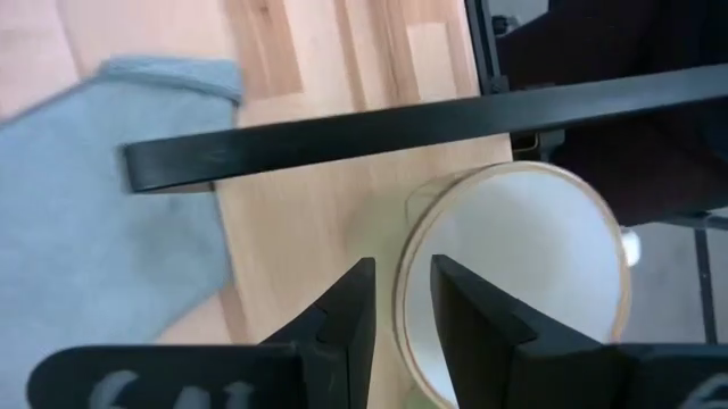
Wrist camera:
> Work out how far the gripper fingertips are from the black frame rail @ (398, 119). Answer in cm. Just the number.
4
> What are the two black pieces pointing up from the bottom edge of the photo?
They are the fingers of a gripper.
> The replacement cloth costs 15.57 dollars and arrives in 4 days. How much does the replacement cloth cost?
15.57 dollars
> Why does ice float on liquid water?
Ice floats because it is less dense than liquid water.
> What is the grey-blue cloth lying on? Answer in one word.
Table
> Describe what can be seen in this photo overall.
A light wooden tabletop is seen from above, with a blue-grey cloth on the left and a round white object with a tan rim on the right. A black bar crosses the view, and black gripper fingers reach in from the bottom. Dark shapes and a grey floor are visible to the right.
